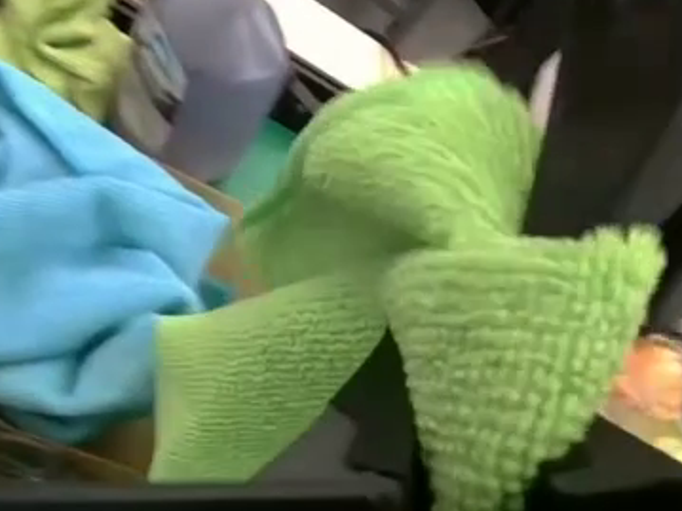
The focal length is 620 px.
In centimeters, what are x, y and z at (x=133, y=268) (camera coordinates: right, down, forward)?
(-11.0, 0.7, 33.4)

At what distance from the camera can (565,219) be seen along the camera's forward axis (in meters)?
0.077

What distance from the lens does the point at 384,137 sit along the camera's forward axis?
0.295 feet

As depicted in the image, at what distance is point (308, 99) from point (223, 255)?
19.7 centimetres

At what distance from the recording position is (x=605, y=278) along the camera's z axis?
69 mm

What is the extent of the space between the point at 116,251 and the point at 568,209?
306mm

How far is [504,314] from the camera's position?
2.80 inches

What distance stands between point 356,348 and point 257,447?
26mm

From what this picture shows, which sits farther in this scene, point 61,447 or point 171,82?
point 171,82

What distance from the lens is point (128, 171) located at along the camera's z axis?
35.4 centimetres

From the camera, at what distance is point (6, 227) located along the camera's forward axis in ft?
0.967

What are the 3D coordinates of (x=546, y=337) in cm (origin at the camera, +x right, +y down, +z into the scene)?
(2.3, 0.9, 6.9)

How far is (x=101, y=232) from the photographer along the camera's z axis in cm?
33.8

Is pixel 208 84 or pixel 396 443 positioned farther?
pixel 208 84

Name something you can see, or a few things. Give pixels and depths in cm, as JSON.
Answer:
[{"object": "green towel", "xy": [489, 295], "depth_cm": 7.3}]

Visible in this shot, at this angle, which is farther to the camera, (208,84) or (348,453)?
(208,84)

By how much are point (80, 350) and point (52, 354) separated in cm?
1.3

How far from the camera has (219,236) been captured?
396 mm
